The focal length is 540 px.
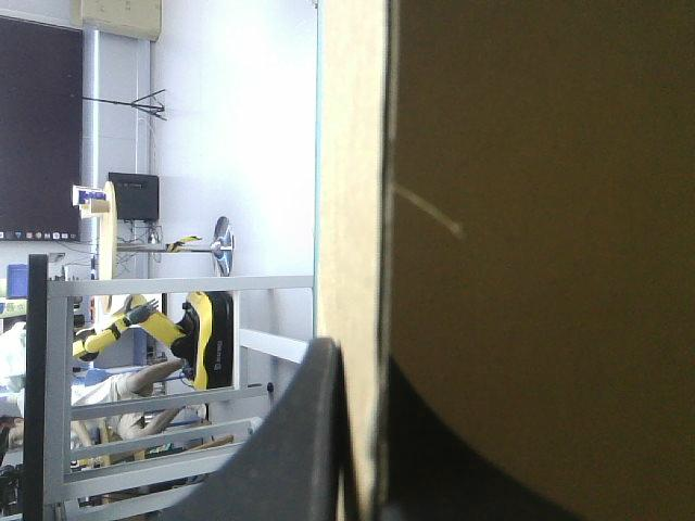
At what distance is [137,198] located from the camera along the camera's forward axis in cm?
386.0

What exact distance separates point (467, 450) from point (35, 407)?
1038 mm

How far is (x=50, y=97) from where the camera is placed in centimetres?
408.3

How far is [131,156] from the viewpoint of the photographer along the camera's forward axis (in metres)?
4.199

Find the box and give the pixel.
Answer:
[521, 217]

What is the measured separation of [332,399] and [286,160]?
6.604ft

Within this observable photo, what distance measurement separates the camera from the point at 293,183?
2007 millimetres

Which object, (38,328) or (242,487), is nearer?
(242,487)

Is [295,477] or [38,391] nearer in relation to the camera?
[295,477]

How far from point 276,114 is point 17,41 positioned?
299.0 centimetres

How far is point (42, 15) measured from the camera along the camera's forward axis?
4073 mm

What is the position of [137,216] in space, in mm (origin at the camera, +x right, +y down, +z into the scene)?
(-1467, -124, 3850)

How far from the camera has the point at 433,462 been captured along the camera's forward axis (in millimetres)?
70

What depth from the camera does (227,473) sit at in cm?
6.9

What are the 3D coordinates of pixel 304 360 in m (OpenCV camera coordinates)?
(-0.007, 0.024, 0.103)

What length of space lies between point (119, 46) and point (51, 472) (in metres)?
3.951

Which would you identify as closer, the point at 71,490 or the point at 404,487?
the point at 404,487

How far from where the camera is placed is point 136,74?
13.930 ft
